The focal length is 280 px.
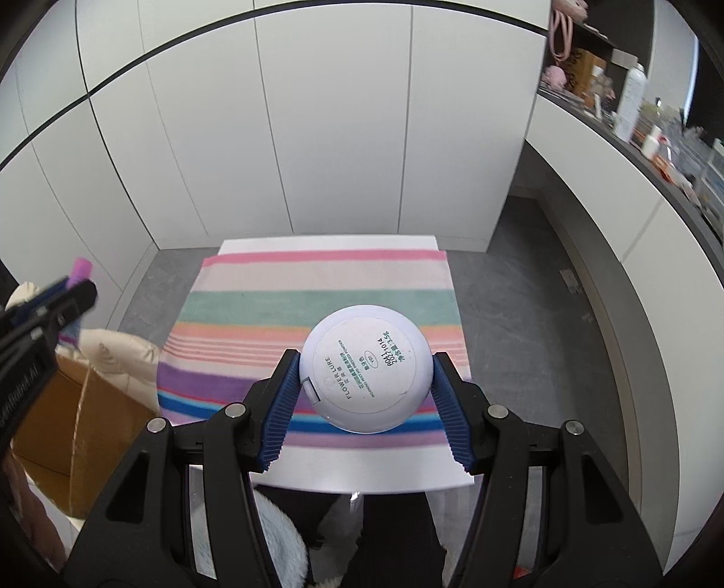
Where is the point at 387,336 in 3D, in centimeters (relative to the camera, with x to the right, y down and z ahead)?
(1.0, 1.9, 11.4)

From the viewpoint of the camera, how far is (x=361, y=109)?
0.766 meters

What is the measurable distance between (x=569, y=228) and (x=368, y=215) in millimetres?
1130

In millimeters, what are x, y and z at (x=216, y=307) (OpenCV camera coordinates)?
(-314, 34, 536)

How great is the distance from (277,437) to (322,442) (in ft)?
1.162

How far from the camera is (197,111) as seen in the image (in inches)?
27.81

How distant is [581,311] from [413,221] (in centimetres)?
92.0

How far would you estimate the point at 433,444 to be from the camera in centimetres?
37.8

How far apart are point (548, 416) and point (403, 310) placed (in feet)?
2.519

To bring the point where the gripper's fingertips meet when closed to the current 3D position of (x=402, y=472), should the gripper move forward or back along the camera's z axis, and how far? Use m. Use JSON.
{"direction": "forward", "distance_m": 0.224}

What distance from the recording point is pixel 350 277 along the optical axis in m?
0.569

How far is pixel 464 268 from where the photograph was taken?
46.55 inches

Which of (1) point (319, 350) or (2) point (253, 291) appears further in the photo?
(2) point (253, 291)

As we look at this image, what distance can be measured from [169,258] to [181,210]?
0.369 meters

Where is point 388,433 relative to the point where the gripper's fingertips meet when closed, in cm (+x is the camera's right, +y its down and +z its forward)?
(3.7, 18.4, 26.2)

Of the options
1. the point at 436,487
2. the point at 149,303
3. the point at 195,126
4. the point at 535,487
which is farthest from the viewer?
the point at 149,303

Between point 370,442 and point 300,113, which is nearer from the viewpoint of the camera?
point 370,442

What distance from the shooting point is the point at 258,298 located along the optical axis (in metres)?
0.549

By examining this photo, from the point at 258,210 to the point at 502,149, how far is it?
101.9cm

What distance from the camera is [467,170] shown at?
94.1 cm

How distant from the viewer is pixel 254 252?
0.628 meters

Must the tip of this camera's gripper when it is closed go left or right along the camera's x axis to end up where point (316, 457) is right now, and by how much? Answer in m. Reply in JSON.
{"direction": "left", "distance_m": 0.073}

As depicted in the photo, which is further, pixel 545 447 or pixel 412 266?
pixel 412 266

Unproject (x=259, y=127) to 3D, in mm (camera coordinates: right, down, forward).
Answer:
(-367, -574, 802)

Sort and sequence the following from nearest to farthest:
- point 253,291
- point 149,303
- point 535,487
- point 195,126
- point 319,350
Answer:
point 319,350
point 253,291
point 535,487
point 195,126
point 149,303

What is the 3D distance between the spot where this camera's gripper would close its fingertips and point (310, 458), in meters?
0.336

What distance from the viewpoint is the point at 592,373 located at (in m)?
0.841
